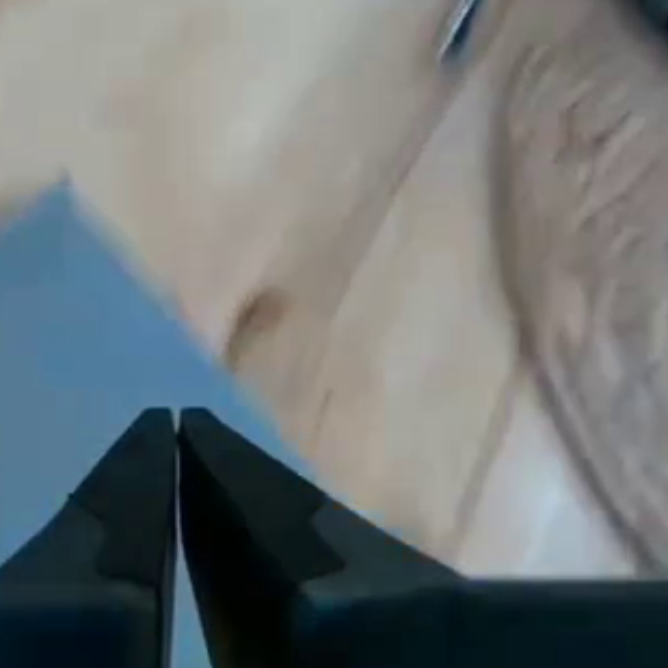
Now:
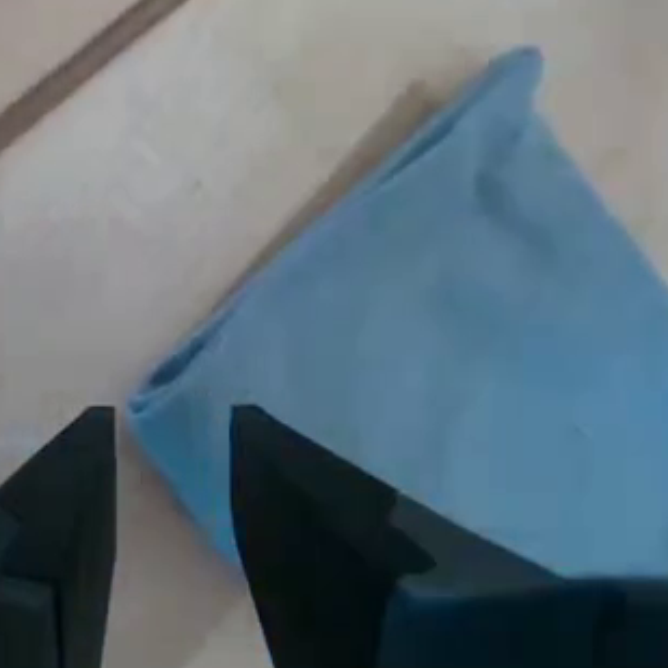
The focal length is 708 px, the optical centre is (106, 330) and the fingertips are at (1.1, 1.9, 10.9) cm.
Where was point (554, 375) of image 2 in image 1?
[122, 382]
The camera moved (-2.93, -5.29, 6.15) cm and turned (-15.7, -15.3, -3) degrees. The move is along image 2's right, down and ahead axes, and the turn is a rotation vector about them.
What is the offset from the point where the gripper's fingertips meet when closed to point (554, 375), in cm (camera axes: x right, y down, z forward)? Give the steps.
In image 1: (122, 382)
Lens distortion: small
Corrected for the turn = (122, 382) rotated by (15.7, 15.3, 3) degrees = (323, 189)
Disparity in x = 323 − 554 = -231 px
Pixels from centre = 323 − 106 = 217 px
Depth = (focal length × move right − pixels from centre × move ahead) / disparity = (708 × (-2.93) − 217 × 6.15) / (-231) = (-2074.44 − 1334.55) / (-231) = -3408.99 / (-231) = 14.8 cm
Right of the camera = (x − centre x) × depth / focal length = (554 − 106) × 14.8 / 708 = 9.4 cm
Down from the camera = (y − centre y) × depth / focal length = (375 − 330) × 14.8 / 708 = 0.9 cm
From the fingertips = (right, down, depth) − fingertips = (9.4, 0.9, 14.8) − (1.1, 1.9, 10.9) = (8.3, -1.0, 3.9) cm
Between the fingers? no
